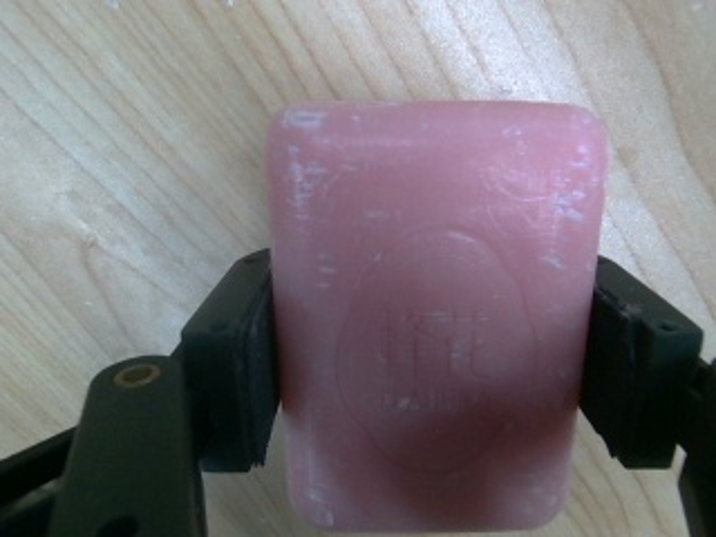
1. From where this photo was taken, how far away is the spot at pixel (690, 57)?
a: 4.3 cm
b: 9.0 cm
c: 6.3 cm
b
2. In this image, is the spot at pixel (629, 343) over 16 cm away from the camera?
a: No
b: Yes
a
3. Tell me the distance from the viewpoint to the spot at pixel (658, 70).
a: 9.1 cm
b: 16.6 cm
a
4. For this image, determine the depth of the spot at pixel (674, 381).
a: 2.9 cm
b: 6.4 cm
c: 13.9 cm
b
5. Compute the depth of the spot at pixel (341, 220) in camera coordinates.
a: 4.2 cm
b: 6.5 cm
b
6. How far away from the viewer does the spot at pixel (493, 34) sit?
a: 5.4 cm
b: 3.2 cm
c: 9.2 cm
c
